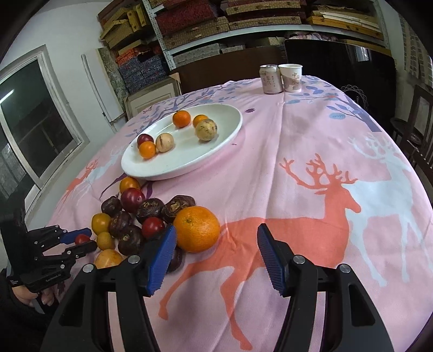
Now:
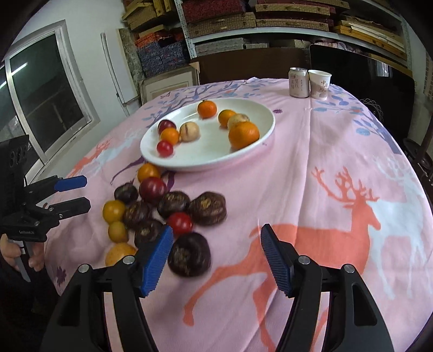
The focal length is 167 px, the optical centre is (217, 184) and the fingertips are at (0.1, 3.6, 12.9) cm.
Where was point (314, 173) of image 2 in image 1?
[282, 164]
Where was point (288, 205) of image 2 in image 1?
[255, 199]
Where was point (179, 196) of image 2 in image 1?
[153, 202]
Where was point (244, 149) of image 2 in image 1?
[211, 151]
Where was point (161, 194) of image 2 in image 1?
[139, 203]
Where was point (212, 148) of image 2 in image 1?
[184, 155]
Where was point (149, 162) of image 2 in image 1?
[128, 175]
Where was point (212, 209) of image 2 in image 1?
[181, 211]
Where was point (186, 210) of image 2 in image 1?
[160, 214]
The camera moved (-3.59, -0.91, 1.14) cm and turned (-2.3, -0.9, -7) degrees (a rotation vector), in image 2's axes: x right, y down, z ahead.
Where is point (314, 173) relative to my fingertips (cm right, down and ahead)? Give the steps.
Same point in image 1: (282, 164)
Lens distortion: too large to triangulate
Depth by eye ≈ 19.9 cm
Right of the camera ≈ 13.1 cm
Down from the camera ≈ -1.5 cm
From the fingertips = (right, down, depth) - fingertips = (13.1, -1.5, 19.9) - (0.1, 3.6, 12.9) = (13.0, -5.1, 7.0) cm
Between the fingers? no
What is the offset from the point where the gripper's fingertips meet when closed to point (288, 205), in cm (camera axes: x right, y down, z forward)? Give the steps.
Same point in image 1: (255, 199)
Lens distortion: too large to triangulate
Depth by eye ≈ 17.6 cm
Right of the camera ≈ 7.9 cm
Down from the camera ≈ 2.3 cm
From the fingertips = (right, down, depth) - fingertips = (7.9, 2.3, 17.6) - (0.1, 3.6, 12.9) = (7.8, -1.3, 4.7) cm
Between the fingers? no
